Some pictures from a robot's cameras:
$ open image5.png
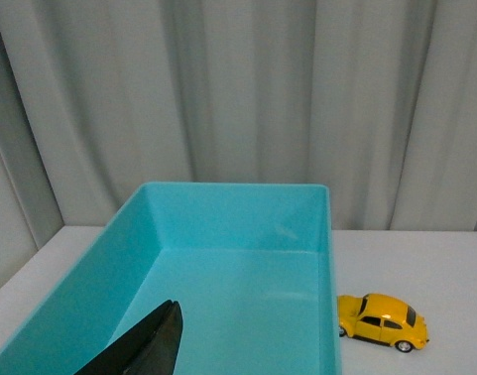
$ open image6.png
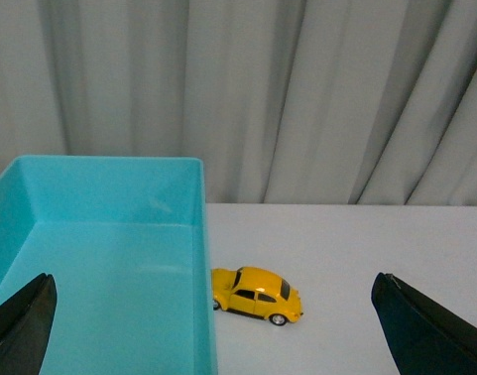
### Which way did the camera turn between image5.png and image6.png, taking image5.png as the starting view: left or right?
right

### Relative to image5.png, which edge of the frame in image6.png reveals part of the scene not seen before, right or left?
right

